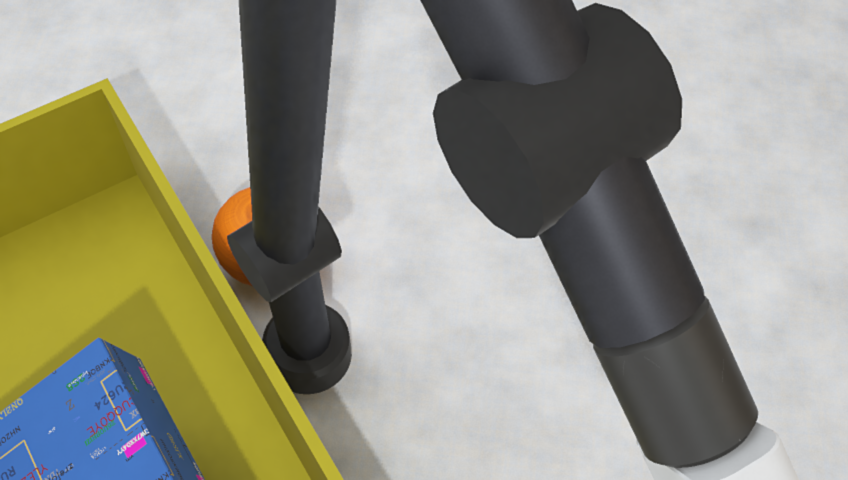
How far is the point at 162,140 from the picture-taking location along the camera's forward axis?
0.927 metres

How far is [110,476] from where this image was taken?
0.611m

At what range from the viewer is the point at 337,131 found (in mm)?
932

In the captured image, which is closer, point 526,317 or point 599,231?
point 599,231

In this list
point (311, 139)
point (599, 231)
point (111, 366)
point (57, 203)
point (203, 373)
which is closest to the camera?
point (599, 231)

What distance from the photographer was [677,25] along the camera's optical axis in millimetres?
1003

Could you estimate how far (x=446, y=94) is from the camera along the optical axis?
0.298 meters

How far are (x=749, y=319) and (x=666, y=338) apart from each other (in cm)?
55.7

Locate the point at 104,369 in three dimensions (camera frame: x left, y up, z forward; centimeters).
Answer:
(20.4, -8.3, 64.2)

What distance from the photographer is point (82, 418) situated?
63.3 cm

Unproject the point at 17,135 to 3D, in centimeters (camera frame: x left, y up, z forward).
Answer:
(32.1, 8.2, 79.2)

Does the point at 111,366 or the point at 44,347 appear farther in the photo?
the point at 44,347

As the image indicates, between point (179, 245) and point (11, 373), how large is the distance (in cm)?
16.5

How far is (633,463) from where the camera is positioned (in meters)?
0.762

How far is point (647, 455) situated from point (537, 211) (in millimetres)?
97

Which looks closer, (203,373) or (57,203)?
(203,373)

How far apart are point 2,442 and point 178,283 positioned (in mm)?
230

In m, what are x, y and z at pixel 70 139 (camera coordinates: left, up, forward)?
(0.291, 0.083, 0.826)

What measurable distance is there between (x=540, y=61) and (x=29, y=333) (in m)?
0.653

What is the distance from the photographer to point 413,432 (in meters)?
0.775

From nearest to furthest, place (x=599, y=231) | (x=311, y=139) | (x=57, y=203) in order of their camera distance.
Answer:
(x=599, y=231), (x=311, y=139), (x=57, y=203)

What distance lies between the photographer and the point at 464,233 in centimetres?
87.2
